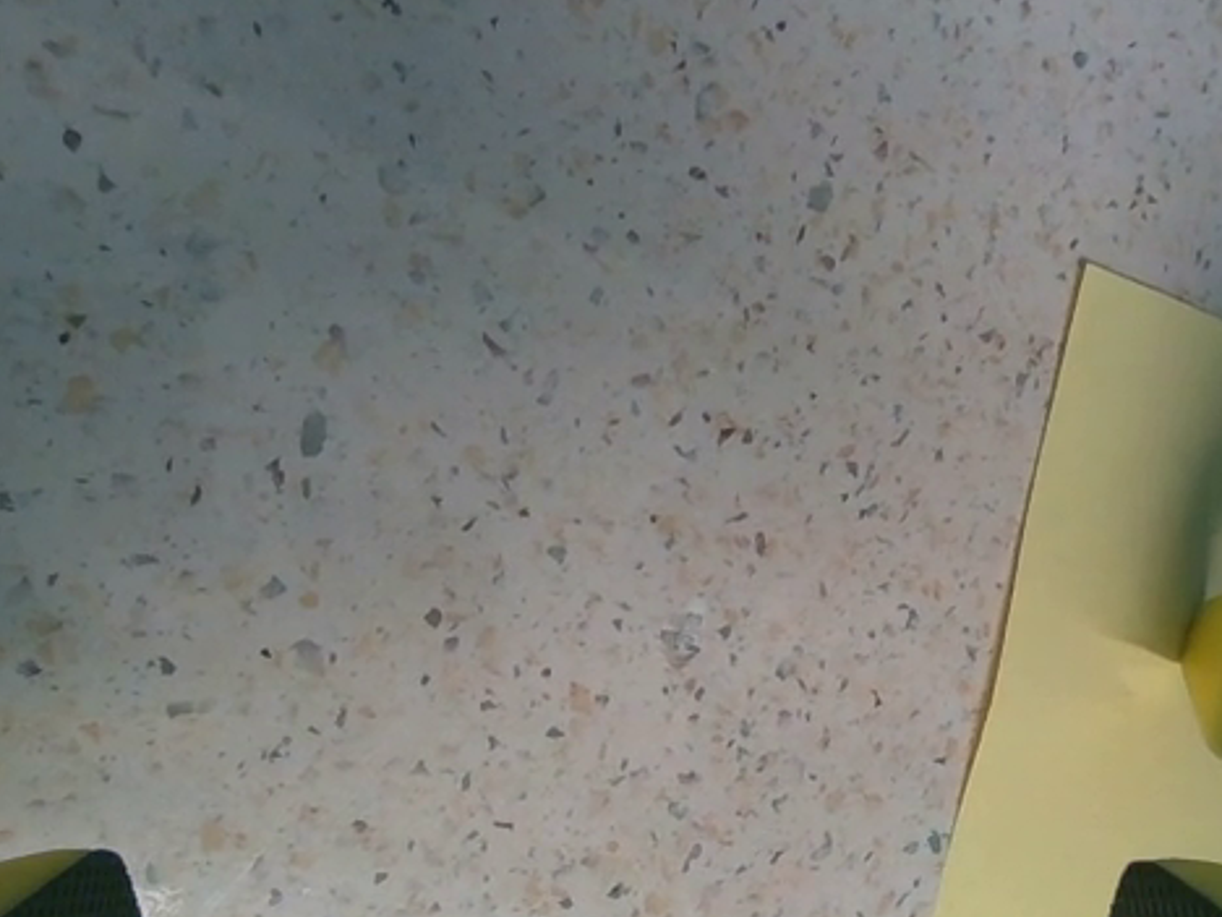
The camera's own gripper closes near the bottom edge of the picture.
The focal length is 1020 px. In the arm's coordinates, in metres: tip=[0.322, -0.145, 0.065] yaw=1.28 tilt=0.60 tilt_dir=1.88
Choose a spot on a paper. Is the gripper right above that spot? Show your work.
Paper: at (1212, 461)
Spot straight below the gripper: (428, 728)
Error right in the picture ≈ 0.170 m
Error up in the picture ≈ 0.031 m
Picture right, in the arm's axes = (cos(yaw), sin(yaw)) = (cos(1.28), sin(1.28)) = (0.287, 0.958)
Picture up, in the arm's axes = (-sin(yaw), cos(yaw)) = (-0.958, 0.287)
Move = error right · picture right + error up · picture up = 0.170 · (0.287, 0.958) + 0.031 · (-0.958, 0.287) = (0.019, 0.172) m
Target = tip + move = (0.322, -0.145) + (0.019, 0.172) = (0.341, 0.027) m
Length of the move = √(0.019² + 0.172²) = 0.173 m
Lined up (within 0.02 m)? 0.173 ≥ 0.02, so no
